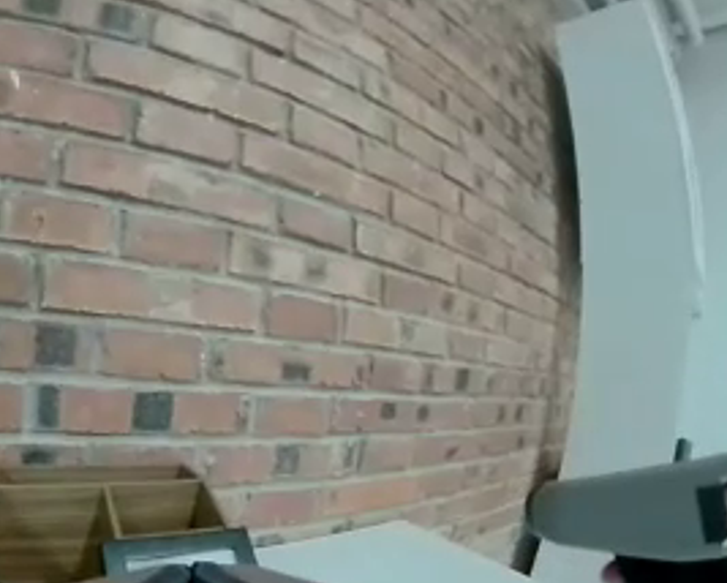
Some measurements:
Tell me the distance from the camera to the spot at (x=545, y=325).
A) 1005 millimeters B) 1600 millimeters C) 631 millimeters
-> A) 1005 millimeters
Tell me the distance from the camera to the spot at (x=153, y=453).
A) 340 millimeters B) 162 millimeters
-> A) 340 millimeters
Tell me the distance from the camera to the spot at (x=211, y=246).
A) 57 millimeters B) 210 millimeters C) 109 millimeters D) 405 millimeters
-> D) 405 millimeters
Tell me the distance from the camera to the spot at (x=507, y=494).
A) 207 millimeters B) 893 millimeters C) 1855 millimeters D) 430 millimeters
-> B) 893 millimeters
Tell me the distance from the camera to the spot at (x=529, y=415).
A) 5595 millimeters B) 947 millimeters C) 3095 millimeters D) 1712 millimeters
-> B) 947 millimeters
